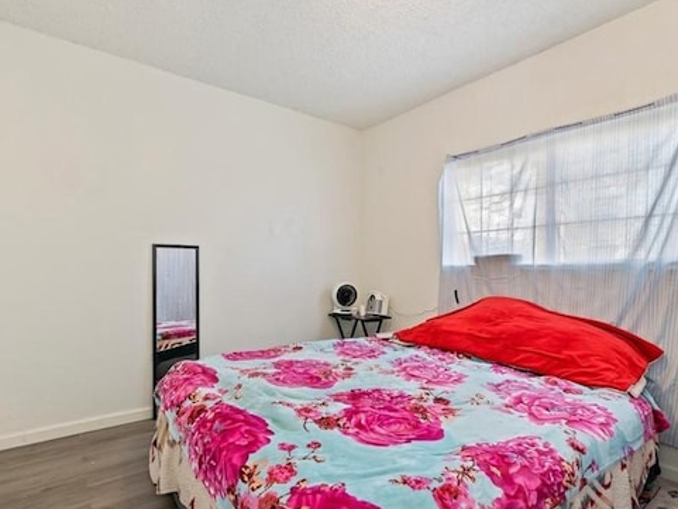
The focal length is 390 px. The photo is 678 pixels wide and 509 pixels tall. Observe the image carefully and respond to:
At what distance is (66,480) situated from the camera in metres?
1.89

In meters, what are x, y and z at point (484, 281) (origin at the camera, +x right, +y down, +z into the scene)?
(1.12, 0.22, 3.19)

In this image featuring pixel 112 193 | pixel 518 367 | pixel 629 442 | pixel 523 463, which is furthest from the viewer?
pixel 112 193

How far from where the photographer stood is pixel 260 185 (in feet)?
11.7

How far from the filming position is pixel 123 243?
108 inches

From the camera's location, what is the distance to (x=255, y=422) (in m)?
1.26

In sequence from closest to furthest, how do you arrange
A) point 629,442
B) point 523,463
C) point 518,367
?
point 523,463, point 629,442, point 518,367

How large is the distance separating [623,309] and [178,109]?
339 centimetres

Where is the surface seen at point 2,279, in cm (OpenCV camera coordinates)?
(-214, 16, 225)

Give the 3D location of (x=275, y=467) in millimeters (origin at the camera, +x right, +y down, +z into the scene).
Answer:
(-172, 564, 996)

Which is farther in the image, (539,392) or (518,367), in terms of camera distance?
(518,367)

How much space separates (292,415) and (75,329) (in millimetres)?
2048

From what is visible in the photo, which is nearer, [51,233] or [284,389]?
[284,389]

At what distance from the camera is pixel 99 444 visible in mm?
2321

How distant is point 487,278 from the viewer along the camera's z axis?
317 cm

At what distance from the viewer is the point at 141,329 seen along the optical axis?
2.81 m

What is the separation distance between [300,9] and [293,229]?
1.91 meters

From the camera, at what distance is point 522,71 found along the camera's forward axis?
3052 millimetres

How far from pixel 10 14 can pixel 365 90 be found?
2554mm

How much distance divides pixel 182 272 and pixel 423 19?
2440mm

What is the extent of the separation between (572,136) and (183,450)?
9.55 ft

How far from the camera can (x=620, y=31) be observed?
8.56ft

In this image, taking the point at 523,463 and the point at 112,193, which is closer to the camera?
the point at 523,463
